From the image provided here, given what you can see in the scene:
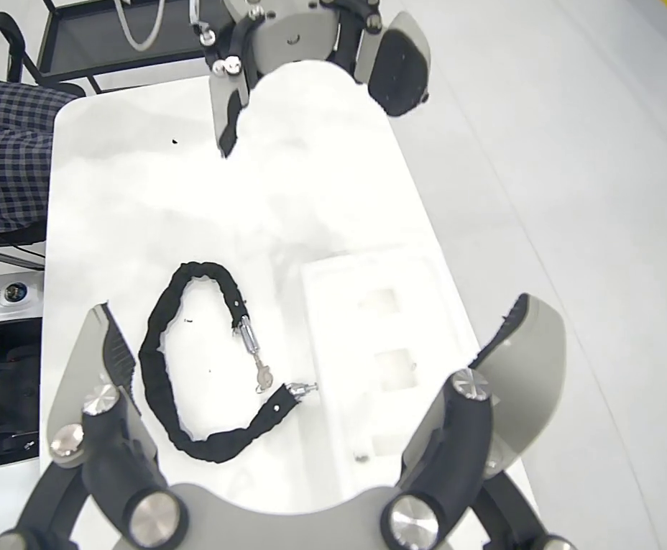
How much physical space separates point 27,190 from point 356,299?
64.9 centimetres

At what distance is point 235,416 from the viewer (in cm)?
42.4

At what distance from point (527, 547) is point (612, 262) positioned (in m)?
1.55

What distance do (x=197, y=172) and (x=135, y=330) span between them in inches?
10.86

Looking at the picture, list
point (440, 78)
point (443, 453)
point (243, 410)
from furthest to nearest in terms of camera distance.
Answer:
point (440, 78), point (243, 410), point (443, 453)

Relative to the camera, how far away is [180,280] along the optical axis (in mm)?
465

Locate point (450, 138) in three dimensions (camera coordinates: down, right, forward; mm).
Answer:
(-550, 465, 1429)

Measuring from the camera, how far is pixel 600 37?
71.14 inches

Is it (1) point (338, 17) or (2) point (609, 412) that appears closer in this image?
(1) point (338, 17)

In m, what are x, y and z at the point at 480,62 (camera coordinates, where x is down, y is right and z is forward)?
(-0.981, 0.675, 1.624)

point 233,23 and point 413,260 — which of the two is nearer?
point 233,23

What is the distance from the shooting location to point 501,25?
1749 mm

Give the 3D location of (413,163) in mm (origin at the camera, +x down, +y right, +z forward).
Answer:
(-428, 302, 1361)

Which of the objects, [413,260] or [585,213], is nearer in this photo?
[413,260]

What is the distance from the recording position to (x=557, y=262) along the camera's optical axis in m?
1.26

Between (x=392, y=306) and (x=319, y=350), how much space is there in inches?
4.64

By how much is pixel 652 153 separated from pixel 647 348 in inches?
35.76

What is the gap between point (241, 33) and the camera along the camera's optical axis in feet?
0.66

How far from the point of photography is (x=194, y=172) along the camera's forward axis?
0.55 m

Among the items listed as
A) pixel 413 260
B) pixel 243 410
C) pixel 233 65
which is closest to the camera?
pixel 233 65

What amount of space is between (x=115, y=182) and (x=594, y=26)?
8.139 ft

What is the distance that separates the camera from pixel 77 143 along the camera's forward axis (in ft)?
1.82

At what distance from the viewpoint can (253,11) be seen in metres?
0.20
